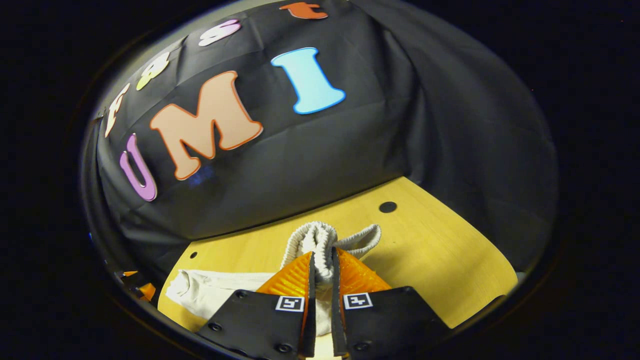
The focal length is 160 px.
<question>How much further away from here is the spot at pixel (x=293, y=122) than the spot at pixel (x=358, y=275), in cm?</question>
<answer>Approximately 25.4 cm</answer>
<question>If you stretched a string from the spot at pixel (x=293, y=122) straight to the spot at pixel (x=293, y=120), how long would it be, in cm?</question>
<answer>Approximately 0.7 cm</answer>
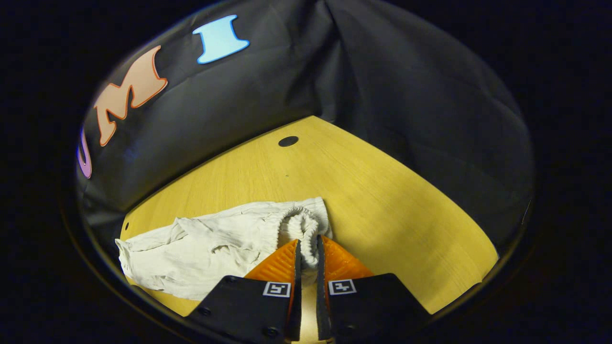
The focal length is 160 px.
<question>How much further away from here is the spot at pixel (x=254, y=84) than the ruffled stretchy waist @ (x=301, y=226), in cm?</question>
<answer>Approximately 18.4 cm</answer>
<question>If you stretched a string from the ruffled stretchy waist @ (x=301, y=226) straight to the spot at pixel (x=247, y=217), how long would it be, in cm?</question>
<answer>Approximately 8.5 cm</answer>
